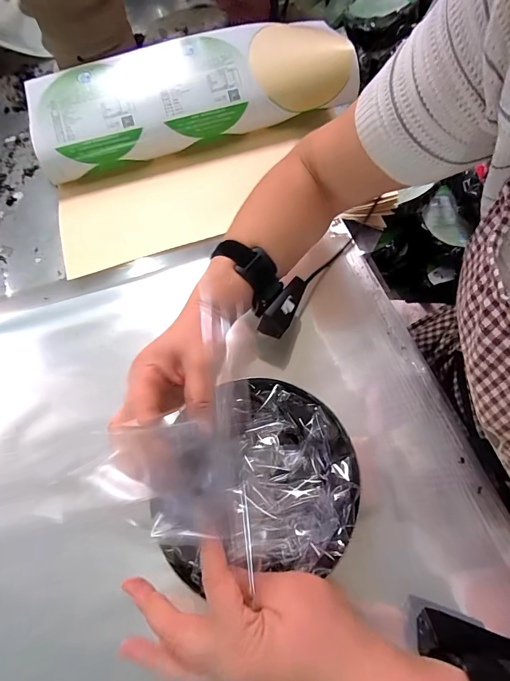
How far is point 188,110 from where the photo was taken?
51.1cm

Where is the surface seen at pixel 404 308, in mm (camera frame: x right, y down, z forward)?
(213, -45, 499)

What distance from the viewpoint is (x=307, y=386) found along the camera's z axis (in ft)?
1.676

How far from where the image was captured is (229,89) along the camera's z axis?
0.515 m

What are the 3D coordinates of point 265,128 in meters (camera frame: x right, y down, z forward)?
(0.016, -0.336, 0.559)

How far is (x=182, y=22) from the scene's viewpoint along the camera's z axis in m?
0.660

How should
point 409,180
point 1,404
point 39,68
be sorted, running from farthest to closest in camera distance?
point 39,68 → point 1,404 → point 409,180

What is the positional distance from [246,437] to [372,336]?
250 millimetres

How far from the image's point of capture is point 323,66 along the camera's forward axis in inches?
21.09

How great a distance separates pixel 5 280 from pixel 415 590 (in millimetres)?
632

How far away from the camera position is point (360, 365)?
1.634ft

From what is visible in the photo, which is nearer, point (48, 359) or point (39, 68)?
point (48, 359)

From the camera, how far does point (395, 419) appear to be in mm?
476

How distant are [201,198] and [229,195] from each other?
0.145 feet

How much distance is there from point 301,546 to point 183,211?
1.606ft

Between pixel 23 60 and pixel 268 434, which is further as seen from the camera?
pixel 23 60

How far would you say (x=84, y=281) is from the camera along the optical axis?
45.5cm

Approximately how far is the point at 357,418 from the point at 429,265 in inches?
18.22

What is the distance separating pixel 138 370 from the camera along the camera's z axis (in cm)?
28.1

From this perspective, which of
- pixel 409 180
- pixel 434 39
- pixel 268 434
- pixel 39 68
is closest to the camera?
pixel 434 39

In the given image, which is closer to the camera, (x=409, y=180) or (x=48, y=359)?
(x=409, y=180)

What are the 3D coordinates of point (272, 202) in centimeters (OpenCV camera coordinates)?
(1.9, -14.7, 37.3)

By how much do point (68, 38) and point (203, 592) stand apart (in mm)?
788
